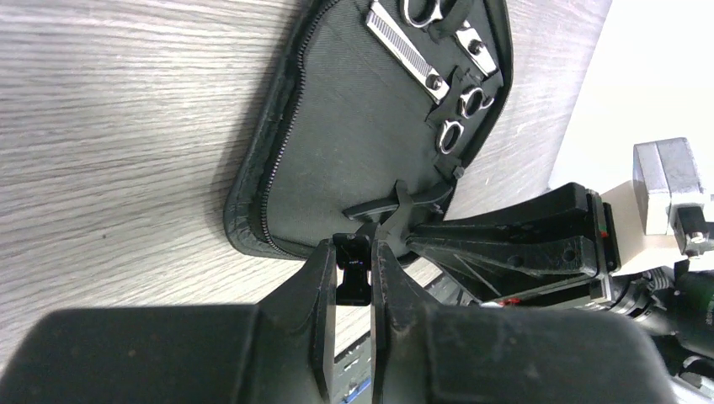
does the zip case near (354,143) exceed 5 inches in distance from the camera
Yes
Can you tell how far the spot at (237,131) is from the camera in inches? Leave out the unit.
5.8
Is the spot at (31,124) at a shallower depth than the spot at (558,145)?
Yes
